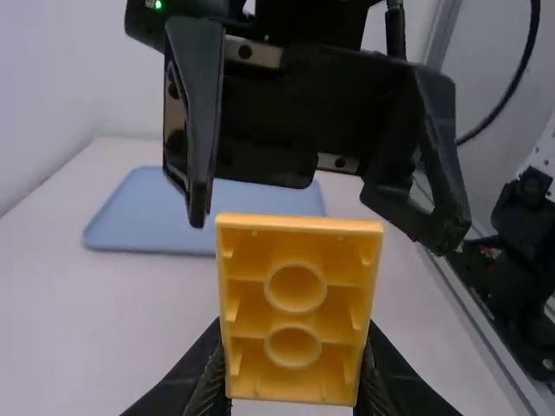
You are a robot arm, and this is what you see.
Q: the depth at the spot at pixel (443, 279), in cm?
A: 49.7
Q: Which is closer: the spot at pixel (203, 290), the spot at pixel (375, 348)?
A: spot at pixel (375, 348)
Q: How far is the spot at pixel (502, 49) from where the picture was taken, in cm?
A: 61.7
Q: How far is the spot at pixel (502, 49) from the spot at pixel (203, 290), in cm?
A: 67.0
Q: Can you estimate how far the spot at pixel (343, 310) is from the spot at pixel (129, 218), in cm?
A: 54.9
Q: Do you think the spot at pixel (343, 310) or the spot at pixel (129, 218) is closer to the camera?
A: spot at pixel (343, 310)
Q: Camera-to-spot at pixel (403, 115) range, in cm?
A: 14.4
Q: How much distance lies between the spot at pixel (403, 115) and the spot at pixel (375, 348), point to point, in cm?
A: 10.6
